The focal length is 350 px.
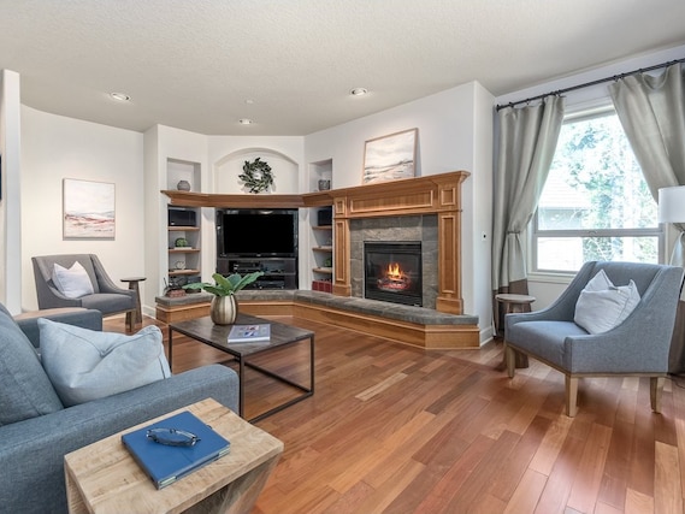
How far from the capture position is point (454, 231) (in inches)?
146

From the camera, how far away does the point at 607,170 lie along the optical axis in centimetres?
347

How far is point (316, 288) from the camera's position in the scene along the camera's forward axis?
17.1 feet

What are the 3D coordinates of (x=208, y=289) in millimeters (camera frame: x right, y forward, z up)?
(-1012, 2623, -245)

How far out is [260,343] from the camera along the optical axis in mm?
2297

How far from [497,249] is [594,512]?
2744mm

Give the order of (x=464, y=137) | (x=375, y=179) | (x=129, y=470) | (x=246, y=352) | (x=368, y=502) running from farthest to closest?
(x=375, y=179)
(x=464, y=137)
(x=246, y=352)
(x=368, y=502)
(x=129, y=470)

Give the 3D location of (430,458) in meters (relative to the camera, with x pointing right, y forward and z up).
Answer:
(0.44, 1.81, -1.02)

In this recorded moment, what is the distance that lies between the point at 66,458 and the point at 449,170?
3694mm

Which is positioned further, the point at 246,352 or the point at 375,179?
the point at 375,179

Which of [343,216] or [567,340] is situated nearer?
[567,340]

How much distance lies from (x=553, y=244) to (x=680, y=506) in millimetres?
2627

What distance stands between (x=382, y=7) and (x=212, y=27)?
1242 mm

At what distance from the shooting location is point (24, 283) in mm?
4143

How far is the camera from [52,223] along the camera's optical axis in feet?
14.0

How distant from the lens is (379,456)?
1.81 m

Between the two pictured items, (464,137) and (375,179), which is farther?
(375,179)

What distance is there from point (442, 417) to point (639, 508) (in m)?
0.93

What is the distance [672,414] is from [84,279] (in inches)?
209

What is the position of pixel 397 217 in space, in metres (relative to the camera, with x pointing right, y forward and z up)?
(0.65, 4.25, 0.47)

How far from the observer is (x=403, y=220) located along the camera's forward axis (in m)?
4.20

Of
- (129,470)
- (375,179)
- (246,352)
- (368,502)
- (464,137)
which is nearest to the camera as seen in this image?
(129,470)

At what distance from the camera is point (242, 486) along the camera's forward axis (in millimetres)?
1002
